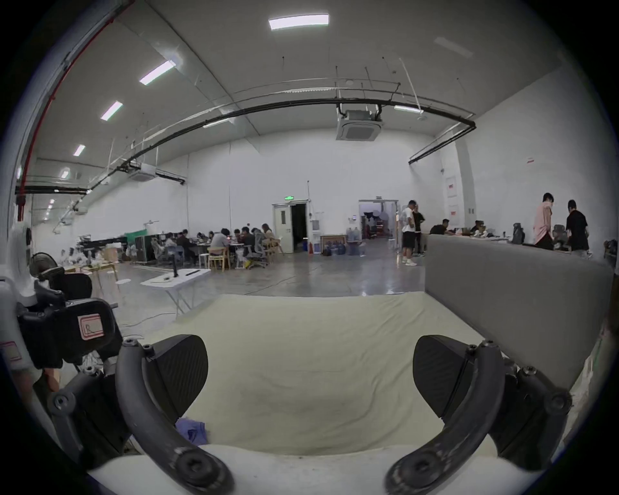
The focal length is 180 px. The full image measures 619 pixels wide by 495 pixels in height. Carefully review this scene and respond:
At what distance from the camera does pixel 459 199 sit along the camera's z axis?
5557 mm

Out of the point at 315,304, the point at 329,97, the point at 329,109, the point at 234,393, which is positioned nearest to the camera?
the point at 234,393

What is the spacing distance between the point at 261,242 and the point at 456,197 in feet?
25.048

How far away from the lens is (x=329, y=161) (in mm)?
6836

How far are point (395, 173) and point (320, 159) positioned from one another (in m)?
3.179

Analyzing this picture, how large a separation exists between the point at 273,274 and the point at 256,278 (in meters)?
0.468

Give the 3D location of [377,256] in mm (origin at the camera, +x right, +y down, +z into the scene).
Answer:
(2298, 303, 5905)

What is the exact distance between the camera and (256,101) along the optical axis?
443.9 centimetres

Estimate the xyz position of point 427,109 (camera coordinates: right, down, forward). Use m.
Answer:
(2.599, -3.051, 2.698)

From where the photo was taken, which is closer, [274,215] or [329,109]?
[329,109]

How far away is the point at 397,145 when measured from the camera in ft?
21.316

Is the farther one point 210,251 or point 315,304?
point 210,251

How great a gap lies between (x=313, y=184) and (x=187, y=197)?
6.066 metres

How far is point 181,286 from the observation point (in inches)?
46.49

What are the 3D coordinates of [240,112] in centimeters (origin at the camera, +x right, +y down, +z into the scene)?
(-147.0, -285.1, 301.5)

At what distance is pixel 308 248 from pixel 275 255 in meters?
1.313

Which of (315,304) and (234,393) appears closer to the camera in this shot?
(234,393)

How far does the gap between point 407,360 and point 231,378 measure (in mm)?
773

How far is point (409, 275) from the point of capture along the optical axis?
3616mm

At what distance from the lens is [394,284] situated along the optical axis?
3180 millimetres

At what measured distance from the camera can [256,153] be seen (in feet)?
22.846

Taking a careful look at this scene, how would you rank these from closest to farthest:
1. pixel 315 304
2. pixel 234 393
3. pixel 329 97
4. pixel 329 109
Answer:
pixel 234 393, pixel 315 304, pixel 329 97, pixel 329 109

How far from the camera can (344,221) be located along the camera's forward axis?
7.081 meters
